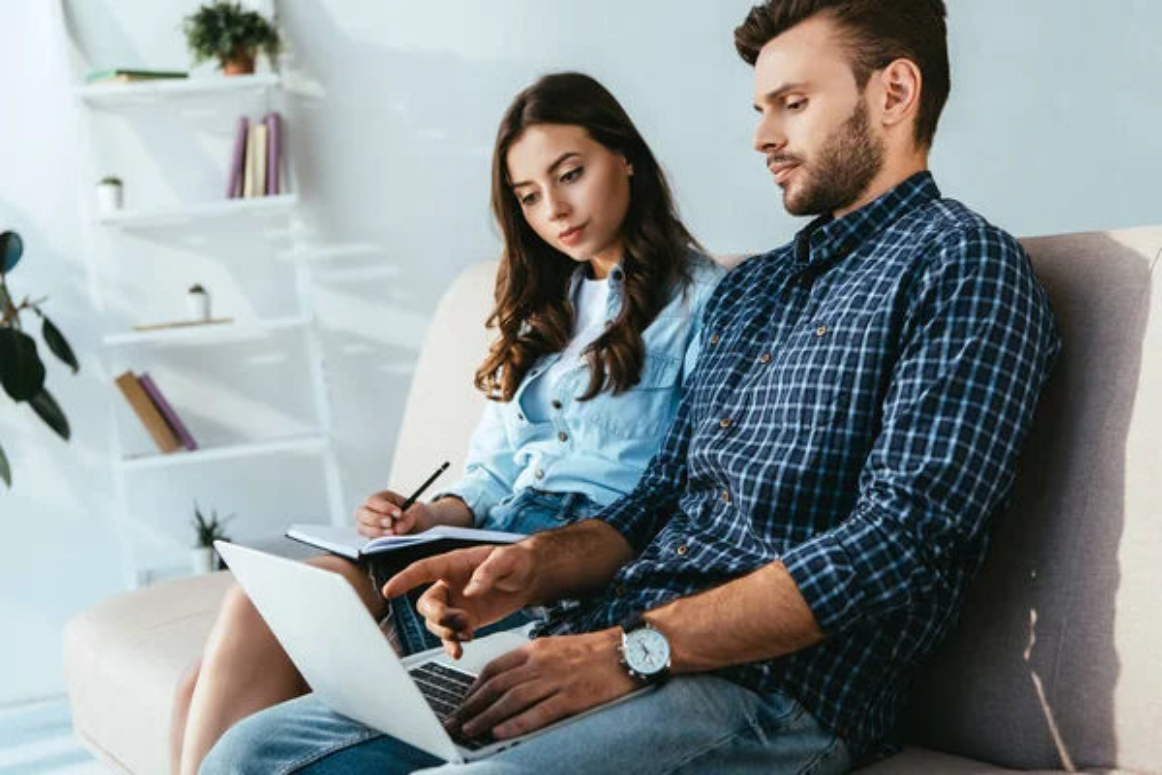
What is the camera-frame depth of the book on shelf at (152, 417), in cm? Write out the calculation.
Edge pixels: (121, 373), (174, 452)
Real size parallel to the image plane: about 23.6 cm
Size in the image = sqrt((174 - 121)^2 + (452 - 373)^2) = 95 px
Focal length: about 1290 px
Depth = focal length * real size / size in the image = 1290 * 23.6 / 95 = 320.5 cm
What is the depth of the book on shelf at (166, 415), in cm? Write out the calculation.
Edge pixels: (141, 373), (193, 450)
Real size parallel to the image plane: about 23.3 cm
Size in the image = sqrt((193 - 141)^2 + (450 - 373)^2) = 93 px
Depth = focal length * real size / size in the image = 1290 * 23.3 / 93 = 323.2 cm
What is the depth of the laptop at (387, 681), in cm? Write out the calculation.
Edge pixels: (217, 551), (528, 642)
Real size parallel to the image plane: about 28.4 cm
Size in the image = sqrt((528 - 217)^2 + (642 - 551)^2) = 324 px
Depth = focal length * real size / size in the image = 1290 * 28.4 / 324 = 113.1 cm
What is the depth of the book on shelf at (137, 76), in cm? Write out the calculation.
Edge pixels: (86, 77), (189, 73)
Real size parallel to the image plane: about 24.5 cm
Size in the image = sqrt((189 - 86)^2 + (77 - 73)^2) = 103 px
Depth = focal length * real size / size in the image = 1290 * 24.5 / 103 = 306.8 cm
